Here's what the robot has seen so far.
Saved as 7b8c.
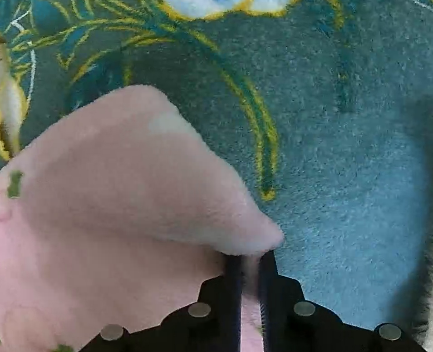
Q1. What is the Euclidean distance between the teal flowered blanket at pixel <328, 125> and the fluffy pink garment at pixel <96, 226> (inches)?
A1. 4.2

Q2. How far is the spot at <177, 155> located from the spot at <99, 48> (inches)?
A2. 2.5

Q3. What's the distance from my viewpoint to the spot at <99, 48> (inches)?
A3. 4.4

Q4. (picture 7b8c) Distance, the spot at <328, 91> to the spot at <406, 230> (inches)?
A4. 2.8

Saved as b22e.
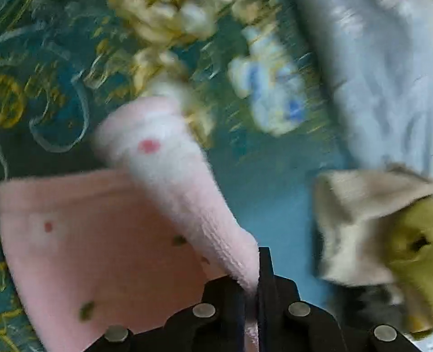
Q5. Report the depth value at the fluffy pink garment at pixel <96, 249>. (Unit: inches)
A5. 7.2

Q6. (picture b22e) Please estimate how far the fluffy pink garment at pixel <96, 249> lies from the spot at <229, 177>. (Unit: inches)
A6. 7.0

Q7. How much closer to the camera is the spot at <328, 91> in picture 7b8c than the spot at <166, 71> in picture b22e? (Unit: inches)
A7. 7.4

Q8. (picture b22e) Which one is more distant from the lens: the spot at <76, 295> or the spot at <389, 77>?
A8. spot at <389, 77>

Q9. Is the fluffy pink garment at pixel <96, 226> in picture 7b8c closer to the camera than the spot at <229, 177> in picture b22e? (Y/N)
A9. Y

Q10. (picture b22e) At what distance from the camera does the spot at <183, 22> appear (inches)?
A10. 12.7

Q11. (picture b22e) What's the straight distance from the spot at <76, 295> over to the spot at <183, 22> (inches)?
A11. 12.8

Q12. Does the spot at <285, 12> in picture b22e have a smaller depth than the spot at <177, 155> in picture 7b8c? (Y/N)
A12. N

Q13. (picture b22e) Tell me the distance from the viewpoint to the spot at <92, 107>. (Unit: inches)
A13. 8.8

